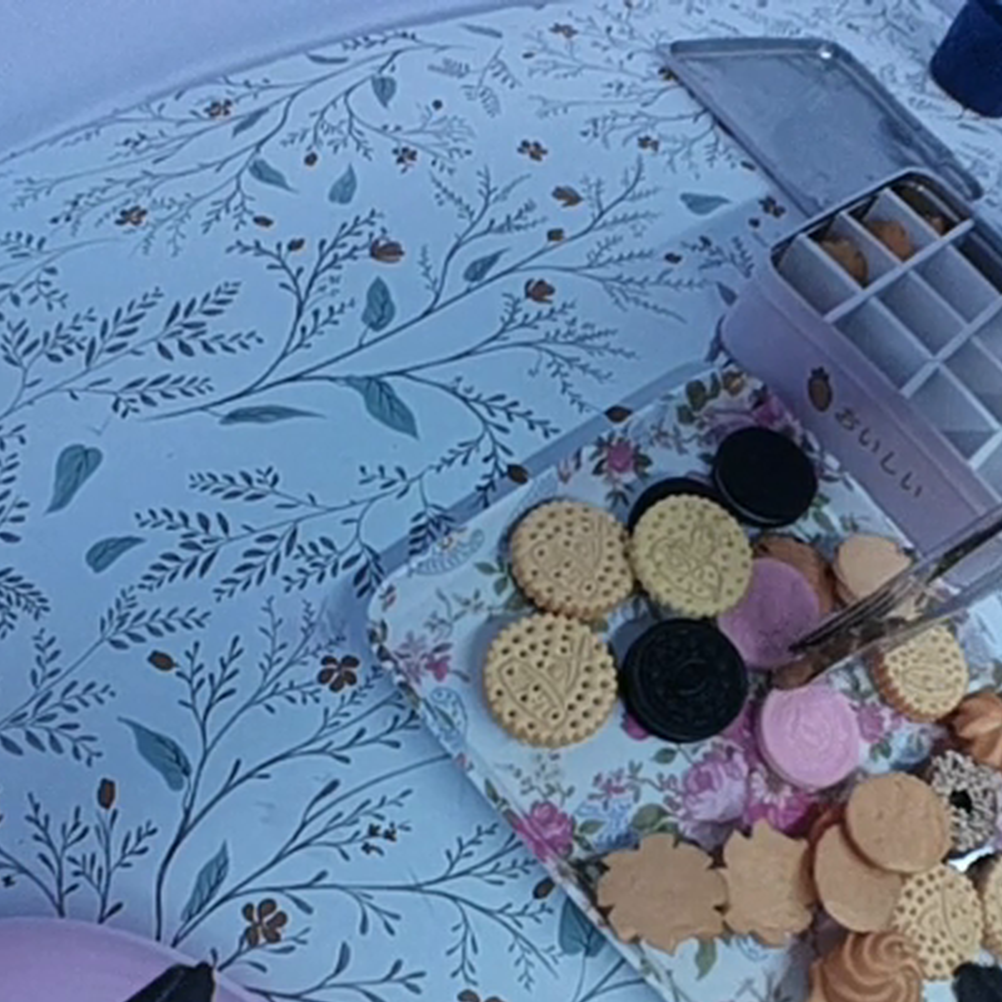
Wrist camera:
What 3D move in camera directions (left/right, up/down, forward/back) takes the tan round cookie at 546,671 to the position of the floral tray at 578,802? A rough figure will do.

Right 1 centimeter, down 5 centimeters, back 0 centimeters.

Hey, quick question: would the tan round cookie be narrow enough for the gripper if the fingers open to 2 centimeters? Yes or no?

No.

